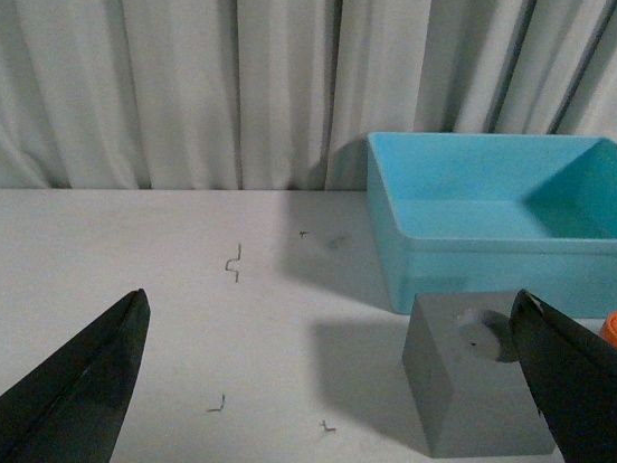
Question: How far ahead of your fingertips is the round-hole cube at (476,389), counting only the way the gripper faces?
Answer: 4.2 inches

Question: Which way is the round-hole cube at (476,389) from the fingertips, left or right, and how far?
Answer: 4.6 inches to the right

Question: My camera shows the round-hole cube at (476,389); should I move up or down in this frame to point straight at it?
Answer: down

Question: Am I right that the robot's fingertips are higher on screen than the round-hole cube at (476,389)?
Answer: yes

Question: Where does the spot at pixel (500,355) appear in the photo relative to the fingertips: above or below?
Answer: below

